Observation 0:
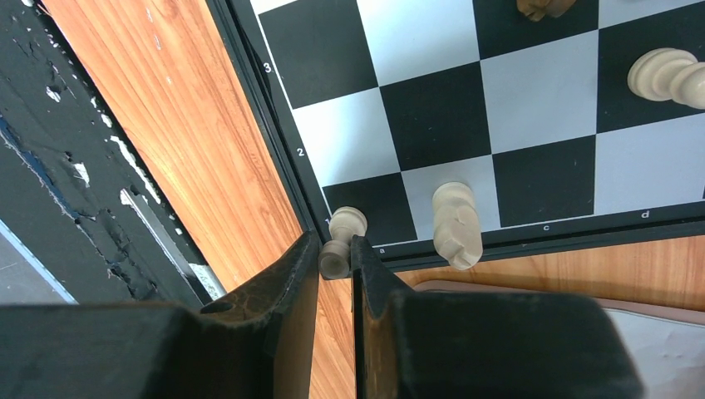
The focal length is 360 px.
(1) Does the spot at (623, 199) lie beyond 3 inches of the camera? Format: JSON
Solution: {"answer": true}
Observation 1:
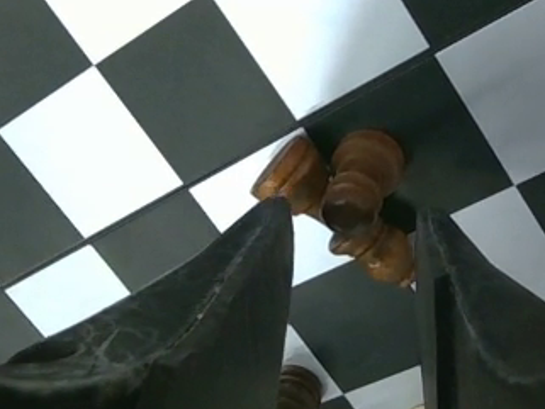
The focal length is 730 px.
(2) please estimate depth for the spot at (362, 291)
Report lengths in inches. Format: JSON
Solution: {"answer_in": 7.3}
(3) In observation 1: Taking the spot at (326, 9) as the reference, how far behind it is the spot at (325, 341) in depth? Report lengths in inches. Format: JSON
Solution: {"answer_in": 1.8}
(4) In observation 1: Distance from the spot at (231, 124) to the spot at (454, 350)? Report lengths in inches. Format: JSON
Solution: {"answer_in": 4.3}
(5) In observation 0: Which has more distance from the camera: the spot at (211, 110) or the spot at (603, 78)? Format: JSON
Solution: {"answer": "spot at (211, 110)"}
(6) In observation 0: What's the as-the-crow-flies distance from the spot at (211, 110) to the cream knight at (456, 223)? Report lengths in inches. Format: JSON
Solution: {"answer_in": 4.8}
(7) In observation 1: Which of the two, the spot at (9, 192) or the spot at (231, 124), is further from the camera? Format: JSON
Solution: {"answer": "spot at (9, 192)"}
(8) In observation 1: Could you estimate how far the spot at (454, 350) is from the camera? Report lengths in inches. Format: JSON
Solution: {"answer_in": 2.9}
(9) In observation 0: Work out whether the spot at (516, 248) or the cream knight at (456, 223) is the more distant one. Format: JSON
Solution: {"answer": "spot at (516, 248)"}
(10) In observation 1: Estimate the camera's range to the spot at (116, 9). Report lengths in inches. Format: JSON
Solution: {"answer_in": 6.6}
